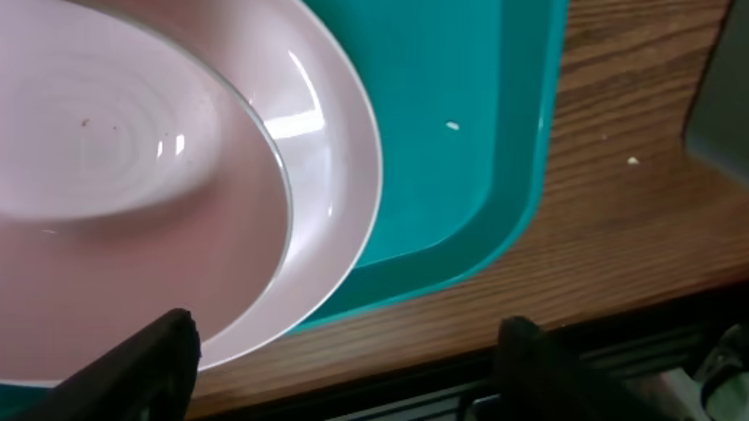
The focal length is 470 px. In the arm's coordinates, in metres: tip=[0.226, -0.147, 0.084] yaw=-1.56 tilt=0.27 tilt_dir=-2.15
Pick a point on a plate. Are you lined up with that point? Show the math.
Plate: at (84, 167)
Spot straight below the gripper: (295, 141)
Error right in the picture ≈ -0.067 m
Error up in the picture ≈ -0.004 m
Picture right, in the arm's axes = (cos(yaw), sin(yaw)) = (cos(-1.56), sin(-1.56)) = (0.011, -1.000)
Picture up, in the arm's axes = (-sin(yaw), cos(yaw)) = (1.000, 0.011)
Move = error right × picture right + error up × picture up = -0.067 × (0.011, -1.000) + (-0.004) × (1.000, 0.011) = (-0.005, 0.067) m
New position = tip + move = (0.226, -0.147) + (-0.005, 0.067) = (0.221, -0.080) m
Distance to move = √((-0.005)² + 0.067²) = 0.067 m
Lined up (within 0.02 m)? 0.067 ≥ 0.02, so no
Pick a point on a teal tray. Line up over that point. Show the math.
Teal tray: at (449, 36)
Spot straight below the gripper: (295, 141)
Error right in the picture ≈ 0.055 m
Error up in the picture ≈ 0.027 m
Picture right, in the arm's axes = (cos(yaw), sin(yaw)) = (cos(-1.56), sin(-1.56)) = (0.011, -1.000)
Picture up, in the arm's axes = (-sin(yaw), cos(yaw)) = (1.000, 0.011)
Move = error right × picture right + error up × picture up = 0.055 × (0.011, -1.000) + 0.027 × (1.000, 0.011) = (0.028, -0.055) m
New position = tip + move = (0.226, -0.147) + (0.028, -0.055) = (0.254, -0.202) m
Distance to move = √(0.028² + (-0.055)²) = 0.062 m
Lined up already (within 0.02 m)? 0.062 ≥ 0.02, so no
